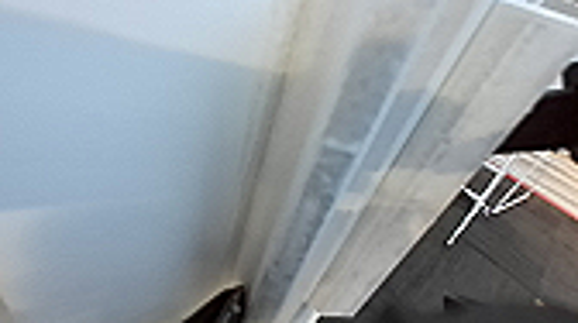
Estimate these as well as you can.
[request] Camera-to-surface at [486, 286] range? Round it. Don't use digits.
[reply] One hundred forty-three centimetres.
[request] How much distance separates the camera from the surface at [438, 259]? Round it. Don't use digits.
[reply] One hundred fifty centimetres.
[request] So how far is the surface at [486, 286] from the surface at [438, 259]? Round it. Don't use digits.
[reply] Twenty-three centimetres.
